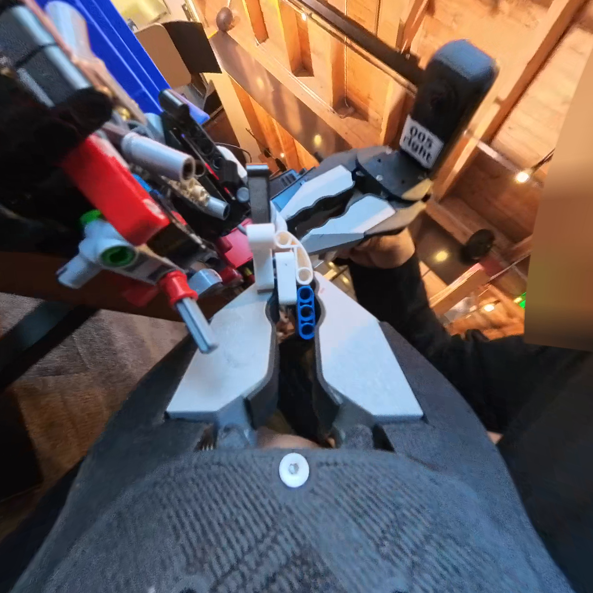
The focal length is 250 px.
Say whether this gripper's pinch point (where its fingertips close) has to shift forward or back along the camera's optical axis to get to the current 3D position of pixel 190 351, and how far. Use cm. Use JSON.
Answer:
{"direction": "back", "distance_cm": 7.1}

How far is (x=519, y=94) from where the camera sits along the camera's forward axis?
2.32 m

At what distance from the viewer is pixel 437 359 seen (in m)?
0.37

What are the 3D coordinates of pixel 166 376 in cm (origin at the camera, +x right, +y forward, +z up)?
(-3.8, 7.3, -2.4)

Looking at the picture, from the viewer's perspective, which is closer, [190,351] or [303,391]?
[190,351]

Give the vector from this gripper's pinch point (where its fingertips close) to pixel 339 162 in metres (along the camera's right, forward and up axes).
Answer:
(0.039, 0.070, 0.105)

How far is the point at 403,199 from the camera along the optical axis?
21.2 centimetres

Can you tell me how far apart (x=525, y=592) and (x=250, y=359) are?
68 millimetres

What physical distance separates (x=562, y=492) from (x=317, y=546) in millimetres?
257

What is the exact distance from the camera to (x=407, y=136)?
219mm

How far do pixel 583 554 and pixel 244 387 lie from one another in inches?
9.55

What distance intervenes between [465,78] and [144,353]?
130.0 cm

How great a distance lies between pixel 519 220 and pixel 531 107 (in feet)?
4.28

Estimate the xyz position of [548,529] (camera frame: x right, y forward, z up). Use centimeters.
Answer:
(17.5, 17.2, -16.1)

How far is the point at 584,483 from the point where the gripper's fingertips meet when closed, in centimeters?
25.0

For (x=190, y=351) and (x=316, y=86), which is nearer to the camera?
(x=190, y=351)

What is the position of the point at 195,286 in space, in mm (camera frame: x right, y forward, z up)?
(-43, 106, 4)

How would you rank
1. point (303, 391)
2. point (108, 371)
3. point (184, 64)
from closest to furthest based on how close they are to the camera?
point (303, 391)
point (108, 371)
point (184, 64)

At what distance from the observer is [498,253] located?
3.42 m

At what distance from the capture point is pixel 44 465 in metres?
0.59

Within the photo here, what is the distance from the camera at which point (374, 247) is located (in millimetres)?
246

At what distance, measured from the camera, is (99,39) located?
27.2cm

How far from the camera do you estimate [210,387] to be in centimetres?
7.0

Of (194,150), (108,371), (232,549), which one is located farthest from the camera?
(108,371)

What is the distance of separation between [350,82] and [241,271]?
206.94 inches

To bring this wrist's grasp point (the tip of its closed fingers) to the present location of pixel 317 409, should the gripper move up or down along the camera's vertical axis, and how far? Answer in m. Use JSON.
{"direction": "down", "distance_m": 0.050}

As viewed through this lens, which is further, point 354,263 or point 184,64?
point 184,64
